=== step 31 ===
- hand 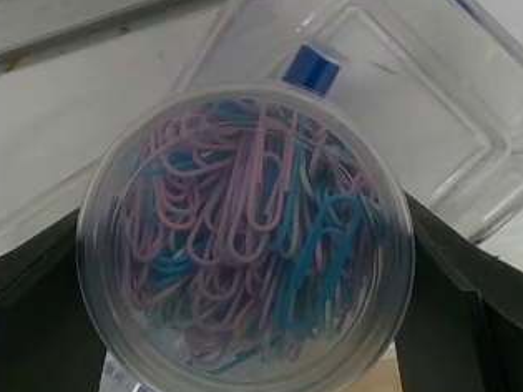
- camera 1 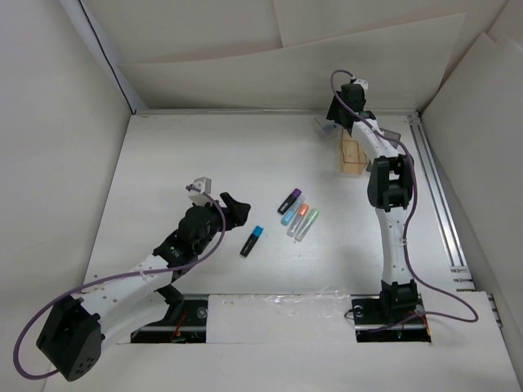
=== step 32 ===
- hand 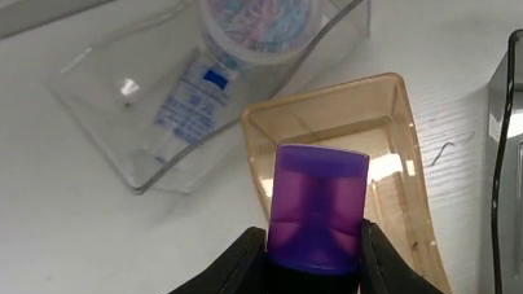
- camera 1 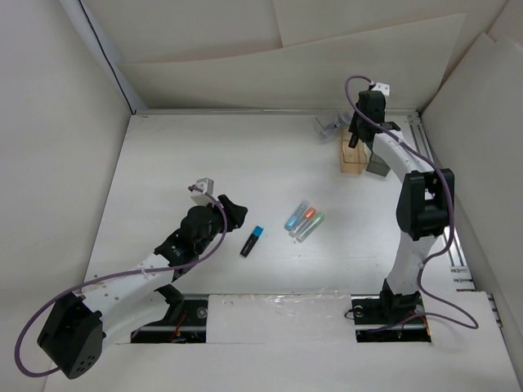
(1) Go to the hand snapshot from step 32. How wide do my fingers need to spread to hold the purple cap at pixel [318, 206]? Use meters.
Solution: About 0.024 meters.
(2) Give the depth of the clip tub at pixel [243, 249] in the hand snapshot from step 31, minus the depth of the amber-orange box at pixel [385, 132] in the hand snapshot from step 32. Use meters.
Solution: -0.185 meters.
